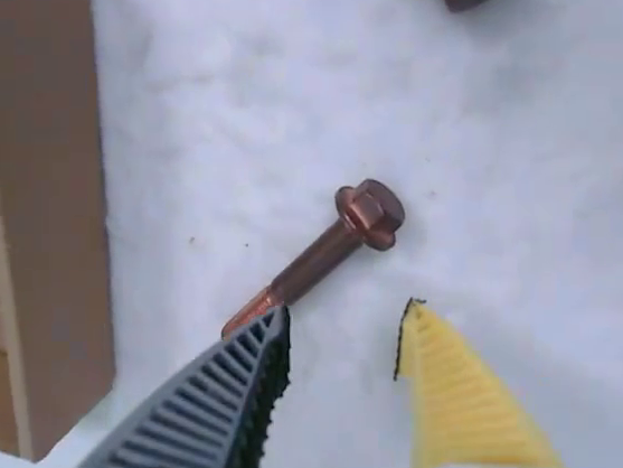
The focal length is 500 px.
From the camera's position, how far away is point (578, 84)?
0.13 m

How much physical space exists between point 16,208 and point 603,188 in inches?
6.50

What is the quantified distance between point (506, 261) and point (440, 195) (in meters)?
0.03

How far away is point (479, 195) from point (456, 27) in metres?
0.04

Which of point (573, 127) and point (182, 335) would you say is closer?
point (573, 127)

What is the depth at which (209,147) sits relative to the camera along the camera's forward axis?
0.563ft

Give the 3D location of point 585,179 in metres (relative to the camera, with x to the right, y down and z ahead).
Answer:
(0.072, -0.014, 0.132)

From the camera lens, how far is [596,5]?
12.0 centimetres

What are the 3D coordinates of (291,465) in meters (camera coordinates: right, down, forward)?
(-0.008, 0.091, 0.201)

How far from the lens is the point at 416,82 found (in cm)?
14.0

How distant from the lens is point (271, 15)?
0.15 metres

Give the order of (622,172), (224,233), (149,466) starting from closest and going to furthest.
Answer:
(149,466) → (622,172) → (224,233)

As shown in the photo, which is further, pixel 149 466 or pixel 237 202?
pixel 237 202

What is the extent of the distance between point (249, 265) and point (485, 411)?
10.5cm

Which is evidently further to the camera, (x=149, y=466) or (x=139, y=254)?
(x=139, y=254)

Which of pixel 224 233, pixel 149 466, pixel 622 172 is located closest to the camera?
pixel 149 466

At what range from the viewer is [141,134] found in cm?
18.0

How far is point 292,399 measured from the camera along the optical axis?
191 millimetres

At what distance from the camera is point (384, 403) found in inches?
6.92

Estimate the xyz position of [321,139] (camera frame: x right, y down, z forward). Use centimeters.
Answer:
(0.3, -2.9, 15.6)

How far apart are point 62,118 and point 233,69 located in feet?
0.19

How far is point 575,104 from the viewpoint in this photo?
12.8 cm

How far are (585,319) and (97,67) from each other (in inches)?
6.92
